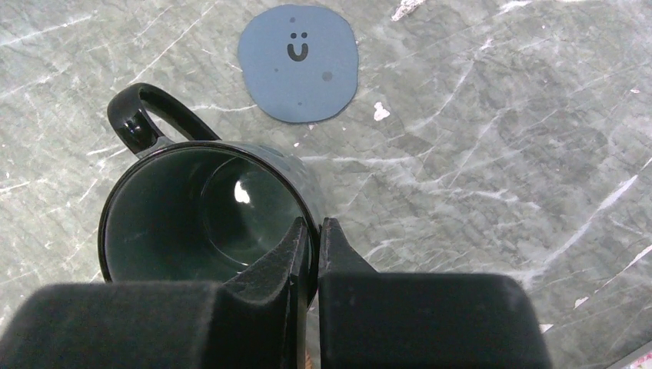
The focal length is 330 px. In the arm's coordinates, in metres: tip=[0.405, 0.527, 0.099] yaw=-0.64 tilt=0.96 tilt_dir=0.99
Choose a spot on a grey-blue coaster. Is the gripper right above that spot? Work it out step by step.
Grey-blue coaster: at (298, 63)
Where the gripper would land: (334, 220)
Offset right in the image ≈ -0.023 m
Offset up in the image ≈ 0.108 m
Image right, in the arm's axes = (cos(yaw), sin(yaw)) = (cos(-0.64), sin(-0.64)) = (0.802, -0.597)
Image up, in the arm's axes = (-sin(yaw), cos(yaw)) = (0.597, 0.802)
Move = offset right × image right + offset up × image up = -0.023 × (0.802, -0.597) + 0.108 × (0.597, 0.802) = (0.046, 0.100) m
Goal = tip + move = (0.405, 0.527) + (0.046, 0.100) = (0.451, 0.627) m
Length of the move = √(0.046² + 0.100²) = 0.110 m
Lined up (within 0.02 m)? 0.110 ≥ 0.02, so no
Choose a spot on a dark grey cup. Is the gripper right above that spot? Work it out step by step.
Dark grey cup: at (200, 219)
Where the gripper would land: (334, 220)
Offset right in the image ≈ -0.071 m
Offset up in the image ≈ 0.002 m
Image right, in the arm's axes = (cos(yaw), sin(yaw)) = (cos(-0.64), sin(-0.64)) = (0.802, -0.597)
Image up, in the arm's axes = (-sin(yaw), cos(yaw)) = (0.597, 0.802)
Move = offset right × image right + offset up × image up = -0.071 × (0.802, -0.597) + 0.002 × (0.597, 0.802) = (-0.056, 0.044) m
Goal = tip + move = (0.405, 0.527) + (-0.056, 0.044) = (0.349, 0.571) m
Length of the move = √((-0.056)² + 0.044²) = 0.071 m
Lined up (within 0.02 m)? 0.071 ≥ 0.02, so no
